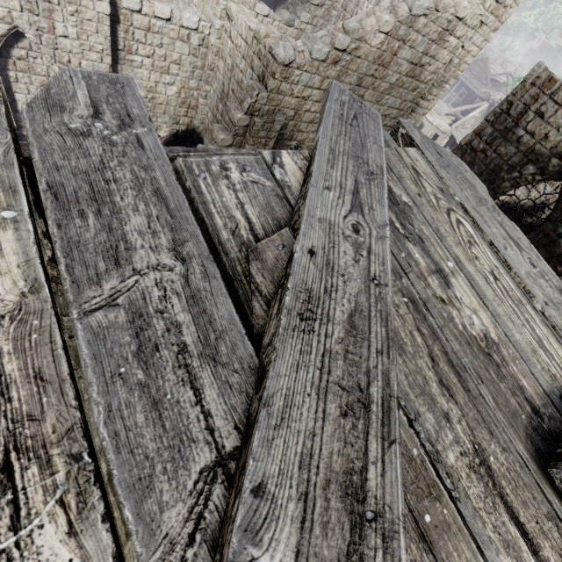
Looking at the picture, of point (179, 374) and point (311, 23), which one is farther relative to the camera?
point (311, 23)

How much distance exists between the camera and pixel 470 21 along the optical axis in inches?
474

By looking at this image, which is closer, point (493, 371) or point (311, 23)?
point (493, 371)

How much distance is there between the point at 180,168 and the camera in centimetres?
152

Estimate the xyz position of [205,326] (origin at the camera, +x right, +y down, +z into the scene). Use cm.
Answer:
(-30, 18, 112)

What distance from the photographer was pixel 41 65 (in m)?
11.0

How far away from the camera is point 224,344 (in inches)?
43.6

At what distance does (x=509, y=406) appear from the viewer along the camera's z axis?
5.57 feet

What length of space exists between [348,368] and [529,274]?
7.63 ft

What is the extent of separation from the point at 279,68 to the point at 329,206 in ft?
36.2

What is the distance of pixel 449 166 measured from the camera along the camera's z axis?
2.80m

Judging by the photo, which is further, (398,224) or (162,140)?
(162,140)

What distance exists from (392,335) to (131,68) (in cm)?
1607

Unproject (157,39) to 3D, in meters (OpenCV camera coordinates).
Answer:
(-5.17, -10.14, 11.78)

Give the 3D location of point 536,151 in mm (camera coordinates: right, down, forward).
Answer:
(7560, -3839, 8328)

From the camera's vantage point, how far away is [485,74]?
166 ft

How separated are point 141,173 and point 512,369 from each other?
99.1 inches

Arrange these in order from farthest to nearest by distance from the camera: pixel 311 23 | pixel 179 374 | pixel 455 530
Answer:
pixel 311 23
pixel 455 530
pixel 179 374

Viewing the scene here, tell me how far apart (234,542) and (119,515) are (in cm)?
39

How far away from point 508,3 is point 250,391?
1879 cm

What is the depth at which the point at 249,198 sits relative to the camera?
63.6 inches

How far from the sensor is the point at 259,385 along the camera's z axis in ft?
3.41

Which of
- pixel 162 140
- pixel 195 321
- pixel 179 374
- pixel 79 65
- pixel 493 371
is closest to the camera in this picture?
pixel 179 374
